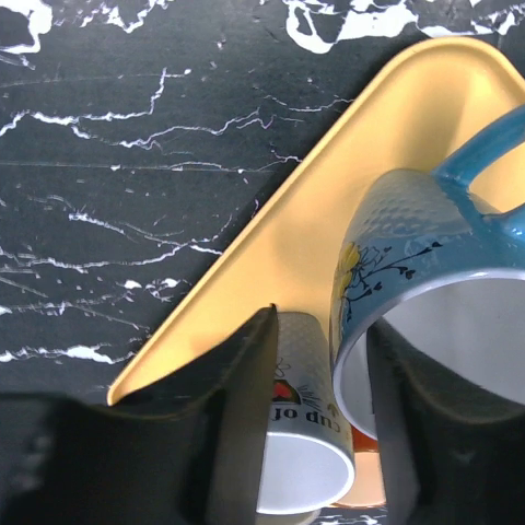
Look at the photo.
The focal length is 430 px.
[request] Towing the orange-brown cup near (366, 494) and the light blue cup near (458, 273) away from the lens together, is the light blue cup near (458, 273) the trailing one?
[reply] Yes.
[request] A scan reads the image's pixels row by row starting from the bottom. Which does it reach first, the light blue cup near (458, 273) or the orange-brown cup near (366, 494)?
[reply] The orange-brown cup.
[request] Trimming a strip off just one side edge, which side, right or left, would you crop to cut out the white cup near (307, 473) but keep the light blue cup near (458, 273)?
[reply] Left.
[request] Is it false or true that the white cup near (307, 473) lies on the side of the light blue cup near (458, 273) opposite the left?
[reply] False.
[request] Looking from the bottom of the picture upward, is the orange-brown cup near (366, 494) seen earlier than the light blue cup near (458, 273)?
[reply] Yes.
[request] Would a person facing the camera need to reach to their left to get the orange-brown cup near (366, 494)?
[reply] Yes.
